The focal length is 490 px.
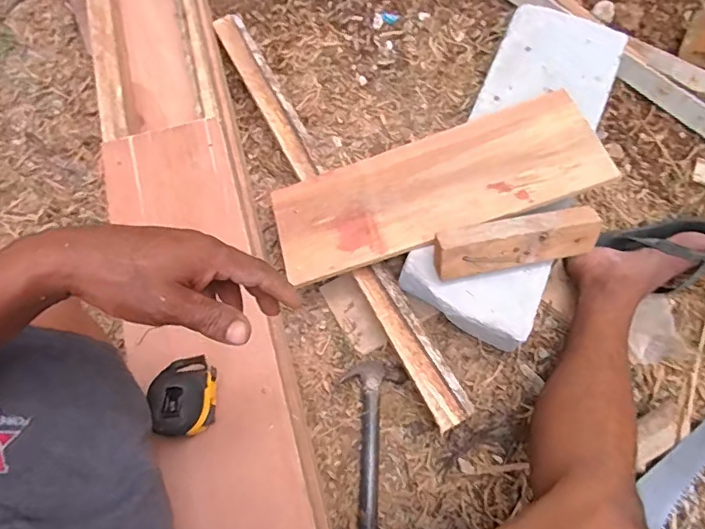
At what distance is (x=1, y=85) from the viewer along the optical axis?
39.71 inches

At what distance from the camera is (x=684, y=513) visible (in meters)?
0.698

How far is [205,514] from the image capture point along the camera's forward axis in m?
0.561

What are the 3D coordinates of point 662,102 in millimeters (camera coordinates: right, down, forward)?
(605, -317, 951)

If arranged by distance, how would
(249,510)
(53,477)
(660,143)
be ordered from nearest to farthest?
1. (53,477)
2. (249,510)
3. (660,143)

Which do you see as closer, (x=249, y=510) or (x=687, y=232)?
(x=249, y=510)

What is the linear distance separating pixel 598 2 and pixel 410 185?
665 mm

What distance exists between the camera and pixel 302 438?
667 millimetres

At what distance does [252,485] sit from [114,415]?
0.735ft

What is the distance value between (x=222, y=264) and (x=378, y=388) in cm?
48.5

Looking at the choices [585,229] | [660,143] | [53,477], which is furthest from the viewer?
[660,143]

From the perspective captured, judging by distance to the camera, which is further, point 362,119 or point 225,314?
point 362,119

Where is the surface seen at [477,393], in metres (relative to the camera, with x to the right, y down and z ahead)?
(0.195, 0.200, 0.756)

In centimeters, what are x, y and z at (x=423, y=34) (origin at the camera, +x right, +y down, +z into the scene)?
(15.1, -48.6, 102.6)

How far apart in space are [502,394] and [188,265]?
0.596m

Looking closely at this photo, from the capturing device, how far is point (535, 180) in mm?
729

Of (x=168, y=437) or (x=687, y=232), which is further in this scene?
(x=687, y=232)

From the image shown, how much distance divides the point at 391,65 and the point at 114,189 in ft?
1.977

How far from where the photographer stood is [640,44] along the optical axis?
986 mm

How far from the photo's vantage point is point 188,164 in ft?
2.451

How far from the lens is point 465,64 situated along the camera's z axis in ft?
3.270

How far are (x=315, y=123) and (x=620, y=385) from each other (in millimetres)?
681

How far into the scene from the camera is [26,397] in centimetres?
37.3
